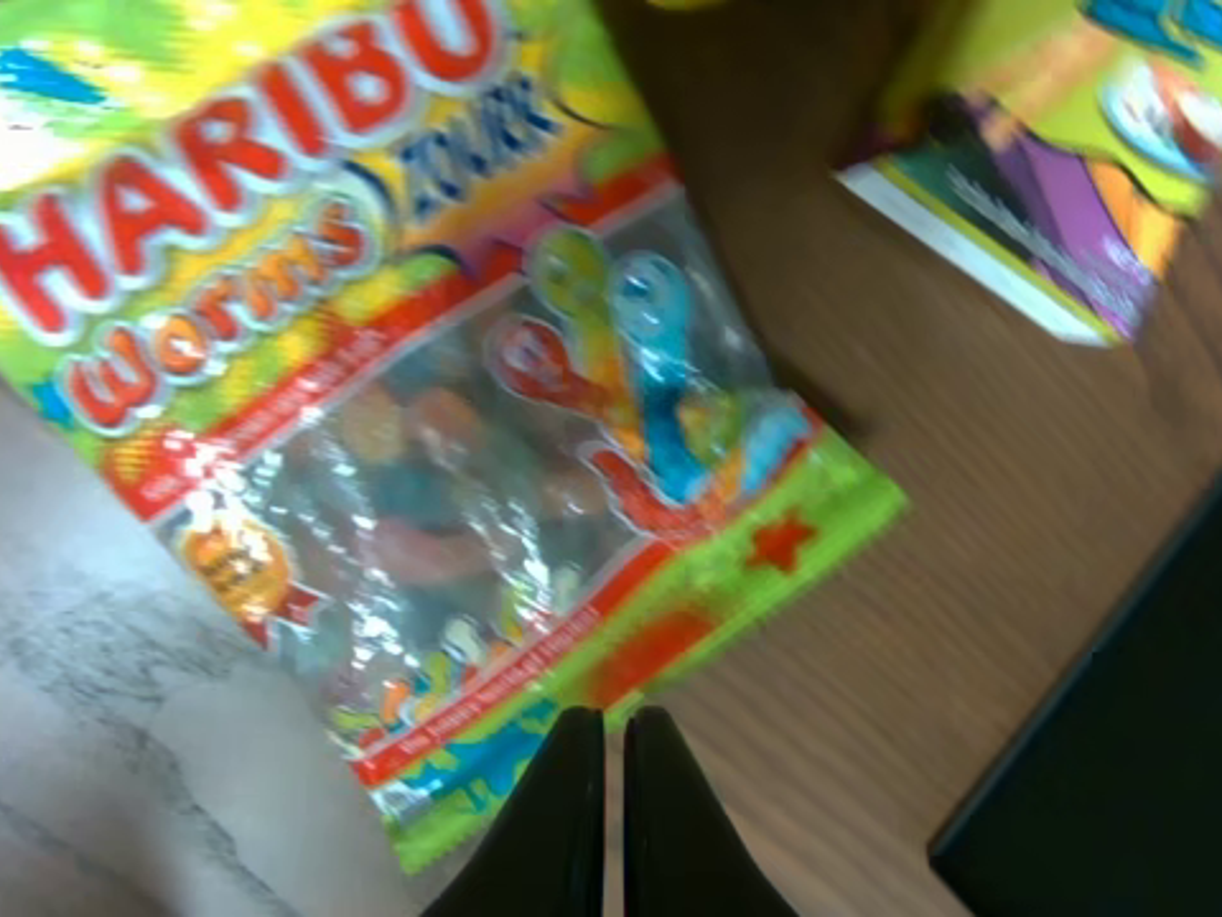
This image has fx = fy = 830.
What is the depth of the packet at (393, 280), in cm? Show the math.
Real size ≈ 13.2 cm
Opposite edges: (113, 487), (638, 100)
Size in pixels = √((638 − 113)² + (487 − 100)²) = 652 px
Depth = focal length × real size ÷ size in pixels = 830 × 13.2 ÷ 652 = 16.8 cm
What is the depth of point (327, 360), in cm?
16.0
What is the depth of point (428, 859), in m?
0.191
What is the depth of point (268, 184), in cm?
15.5
